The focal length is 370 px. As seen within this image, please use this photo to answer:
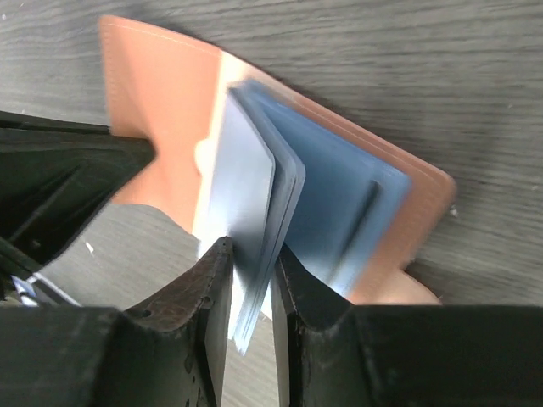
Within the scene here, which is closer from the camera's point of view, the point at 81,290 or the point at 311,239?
the point at 311,239

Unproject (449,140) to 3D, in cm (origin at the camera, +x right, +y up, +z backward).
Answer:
(5.3, 1.9, -11.1)

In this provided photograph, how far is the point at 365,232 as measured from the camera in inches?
5.10

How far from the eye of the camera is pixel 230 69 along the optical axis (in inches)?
5.85

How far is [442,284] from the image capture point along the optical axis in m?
0.130

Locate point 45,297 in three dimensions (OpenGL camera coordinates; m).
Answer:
(-0.286, -0.119, -0.450)

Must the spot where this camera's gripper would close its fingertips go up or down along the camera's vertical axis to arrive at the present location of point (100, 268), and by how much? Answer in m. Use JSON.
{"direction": "down", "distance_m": 0.041}

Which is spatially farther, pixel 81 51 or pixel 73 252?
pixel 73 252

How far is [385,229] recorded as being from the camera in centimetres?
12.7

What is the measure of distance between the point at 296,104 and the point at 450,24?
53 mm

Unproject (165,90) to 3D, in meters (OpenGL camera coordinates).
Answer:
(-0.049, 0.053, -0.169)

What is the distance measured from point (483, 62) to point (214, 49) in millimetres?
98

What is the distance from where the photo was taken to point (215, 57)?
0.494 feet

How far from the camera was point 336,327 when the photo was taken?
4.1 cm

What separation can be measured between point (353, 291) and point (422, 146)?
61 mm

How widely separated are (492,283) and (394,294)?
0.033 metres

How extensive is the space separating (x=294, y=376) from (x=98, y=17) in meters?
0.203

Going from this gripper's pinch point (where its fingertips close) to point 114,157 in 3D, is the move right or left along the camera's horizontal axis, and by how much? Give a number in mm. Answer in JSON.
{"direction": "left", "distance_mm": 69}

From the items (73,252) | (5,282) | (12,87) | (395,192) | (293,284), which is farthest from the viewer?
(73,252)

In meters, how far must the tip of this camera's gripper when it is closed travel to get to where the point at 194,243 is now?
0.076

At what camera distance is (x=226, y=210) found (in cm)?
14.8

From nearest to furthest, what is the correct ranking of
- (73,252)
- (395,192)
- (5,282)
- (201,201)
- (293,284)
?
(293,284) → (395,192) → (5,282) → (201,201) → (73,252)

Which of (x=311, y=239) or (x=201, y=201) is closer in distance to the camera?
(x=311, y=239)

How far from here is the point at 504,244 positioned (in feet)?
0.371

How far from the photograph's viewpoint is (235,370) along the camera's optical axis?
24.4 cm

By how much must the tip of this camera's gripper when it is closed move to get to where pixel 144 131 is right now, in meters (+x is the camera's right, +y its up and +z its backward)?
(-0.057, 0.054, -0.037)

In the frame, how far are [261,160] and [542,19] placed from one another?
0.079 metres
